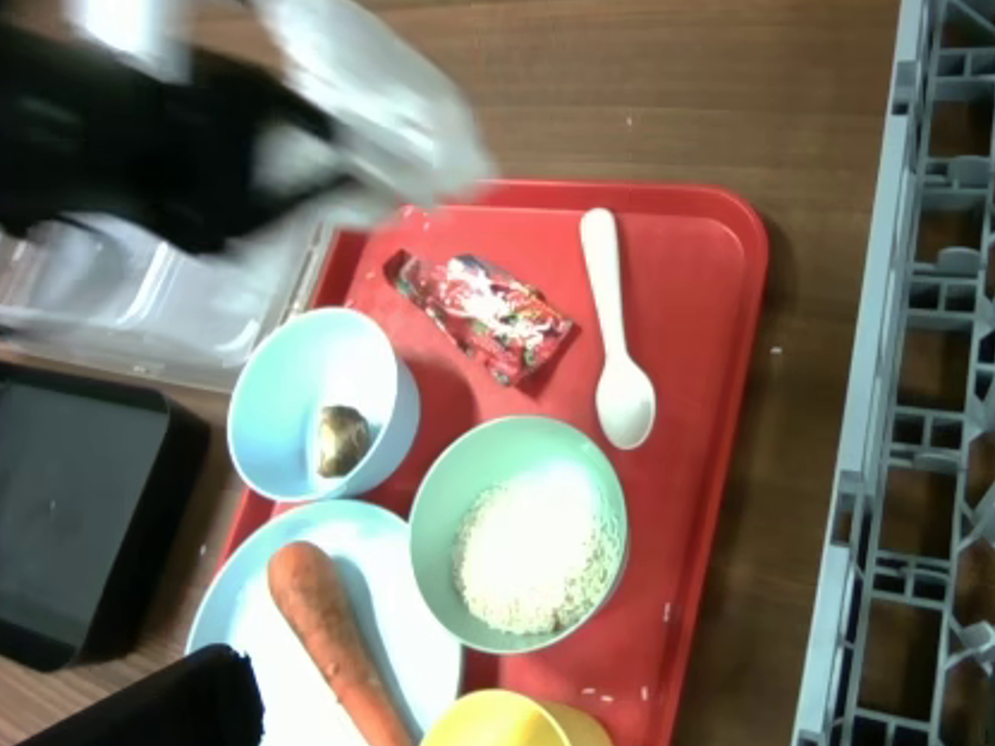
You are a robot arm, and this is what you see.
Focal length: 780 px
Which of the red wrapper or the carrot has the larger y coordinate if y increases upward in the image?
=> the red wrapper
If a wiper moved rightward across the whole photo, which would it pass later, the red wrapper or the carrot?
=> the red wrapper
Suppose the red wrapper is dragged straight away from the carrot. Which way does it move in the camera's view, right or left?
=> right
